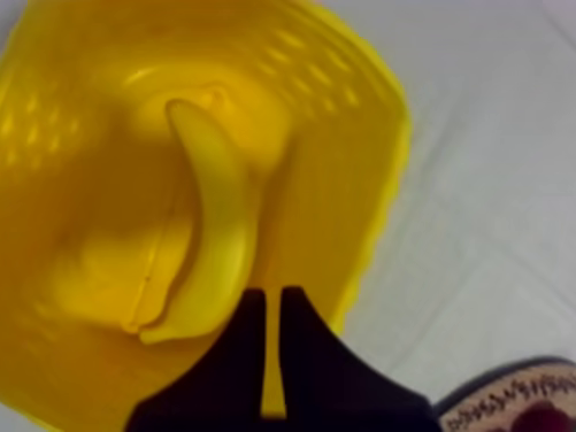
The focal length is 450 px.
(1) What's the camera's distance to the spot at pixel [434, 321]?
[a] 331mm
[b] 635mm
[c] 1221mm
Solution: a
(2) How far from the yellow basket at [368, 125] is the banana at [214, 218]?
[a] 121mm
[b] 244mm
Solution: a
(3) Give me the depth of the banana at [214, 218].
[a] 429mm
[b] 285mm
Solution: b
